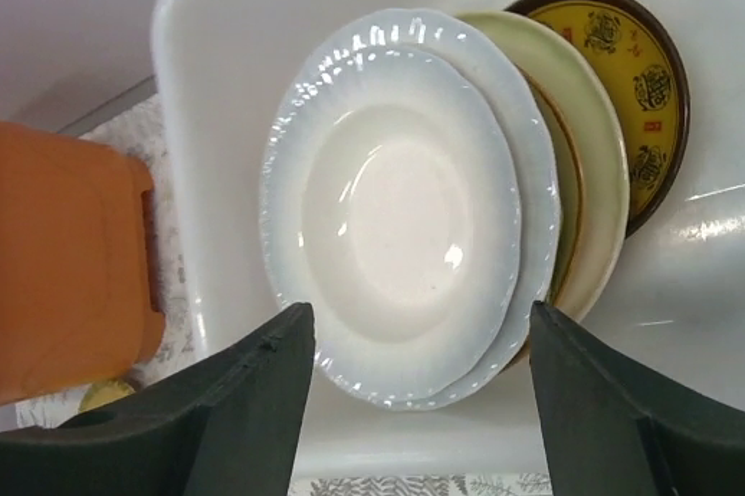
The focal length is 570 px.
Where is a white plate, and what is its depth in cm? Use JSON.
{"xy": [391, 212], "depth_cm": 31.9}
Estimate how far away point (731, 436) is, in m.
0.064
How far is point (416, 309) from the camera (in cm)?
30.6
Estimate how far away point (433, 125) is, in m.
0.286
